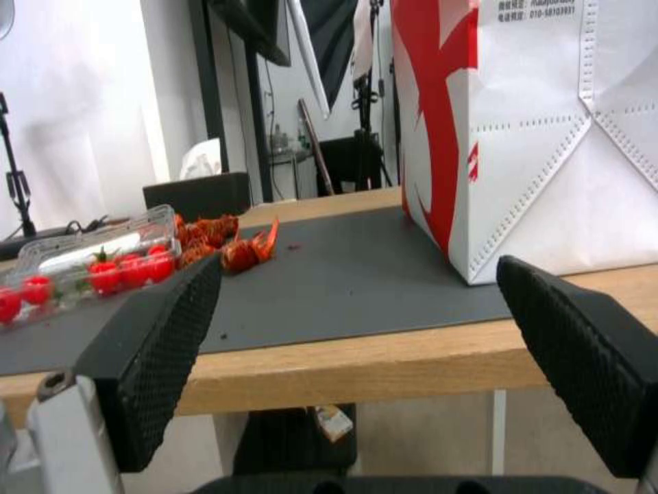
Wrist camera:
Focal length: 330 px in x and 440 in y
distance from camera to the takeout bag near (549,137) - 0.251 metres
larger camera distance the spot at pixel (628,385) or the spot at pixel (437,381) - the spot at pixel (437,381)
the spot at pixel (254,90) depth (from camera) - 1.412 metres
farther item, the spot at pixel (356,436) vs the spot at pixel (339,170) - the spot at pixel (339,170)
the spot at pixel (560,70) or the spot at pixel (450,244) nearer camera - the spot at pixel (560,70)
